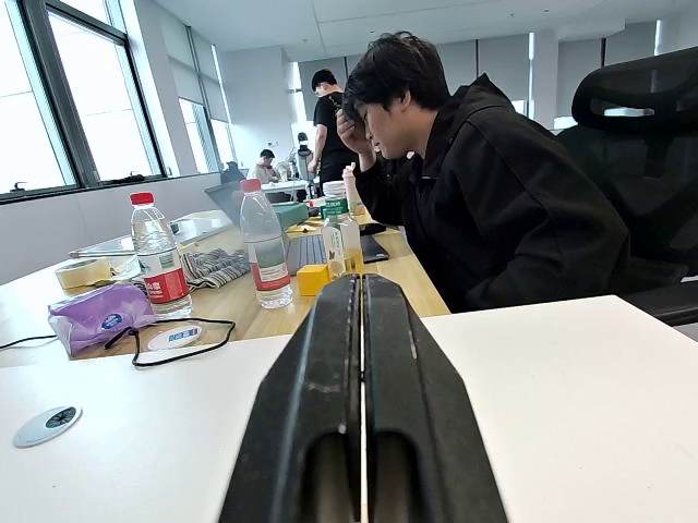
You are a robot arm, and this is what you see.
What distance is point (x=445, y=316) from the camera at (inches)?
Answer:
17.7
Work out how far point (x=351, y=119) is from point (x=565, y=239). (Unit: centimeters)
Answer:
61.7
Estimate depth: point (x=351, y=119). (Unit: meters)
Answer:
0.885
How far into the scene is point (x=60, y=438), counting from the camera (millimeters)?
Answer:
320
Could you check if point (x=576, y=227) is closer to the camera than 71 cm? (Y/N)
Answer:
Y
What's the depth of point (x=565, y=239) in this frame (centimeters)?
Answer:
50.7
